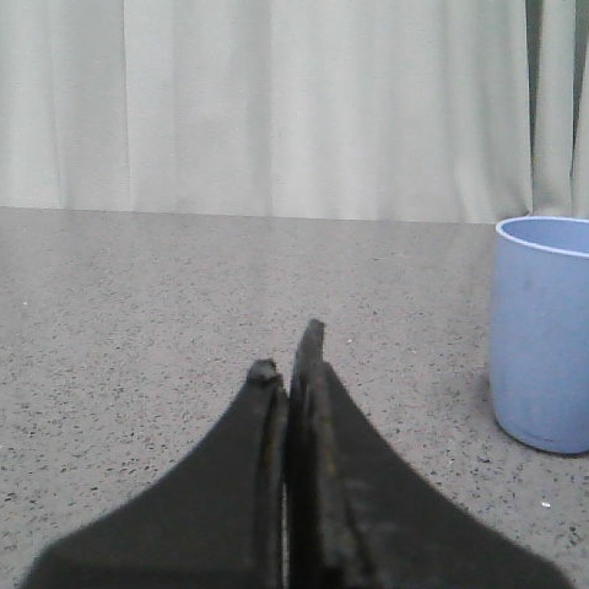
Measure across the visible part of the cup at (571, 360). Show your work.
True size ≈ 12.1 cm
Edge pixels: (561, 452), (587, 220)
Size in pixels = √((587 − 561)² + (452 − 220)²) = 233 px
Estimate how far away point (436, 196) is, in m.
0.79
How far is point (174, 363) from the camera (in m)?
0.38
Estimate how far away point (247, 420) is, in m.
0.09
